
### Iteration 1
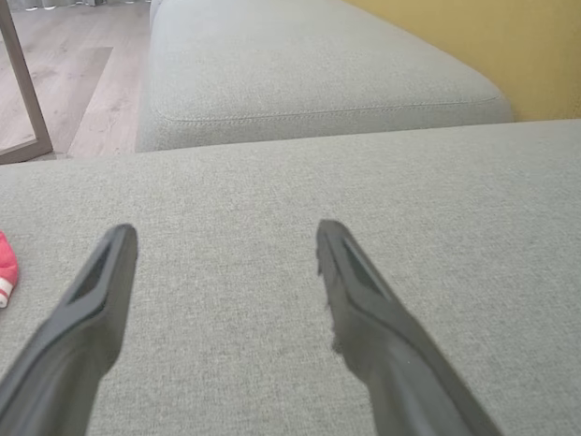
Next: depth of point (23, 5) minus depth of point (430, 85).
2.459 m

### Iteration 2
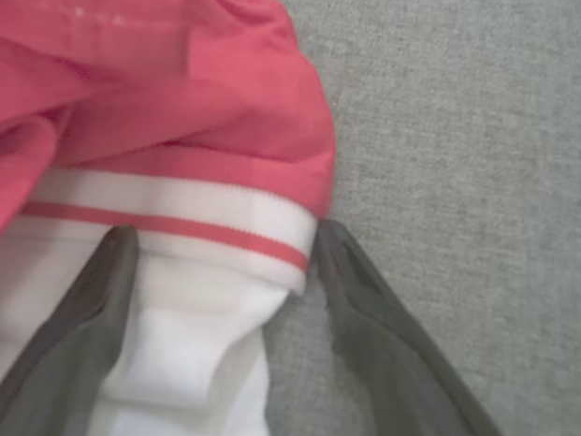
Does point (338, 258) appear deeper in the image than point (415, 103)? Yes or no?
no
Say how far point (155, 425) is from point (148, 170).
0.049 m
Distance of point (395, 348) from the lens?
0.076 m
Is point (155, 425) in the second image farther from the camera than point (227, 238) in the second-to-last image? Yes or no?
no
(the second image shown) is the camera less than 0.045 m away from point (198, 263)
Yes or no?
no
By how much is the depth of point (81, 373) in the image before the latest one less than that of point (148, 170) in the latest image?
0.022 m
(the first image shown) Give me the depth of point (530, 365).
0.246 m
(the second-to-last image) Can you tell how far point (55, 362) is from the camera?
0.066 m
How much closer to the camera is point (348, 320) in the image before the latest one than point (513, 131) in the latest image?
0.024 m
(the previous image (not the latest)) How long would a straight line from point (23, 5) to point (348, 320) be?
4.044 m
